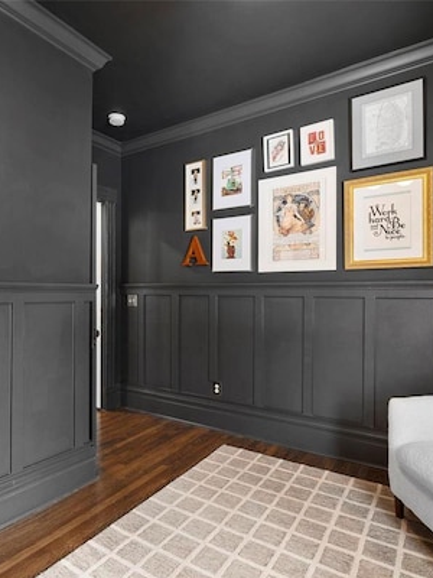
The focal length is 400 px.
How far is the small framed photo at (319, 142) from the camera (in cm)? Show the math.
Opposite edges: (317, 122), (317, 164)
Real size ~ 32.3 cm
Apparent size = 164 - 122 = 42 px
Depth = focal length * real size / apparent size = 400 * 32.3 / 42 = 307.6 cm
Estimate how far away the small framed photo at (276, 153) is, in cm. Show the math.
Opposite edges: (278, 132), (278, 171)
Real size ~ 32.1 cm
Apparent size = 171 - 132 = 39 px
Depth = focal length * real size / apparent size = 400 * 32.1 / 39 = 329.2 cm
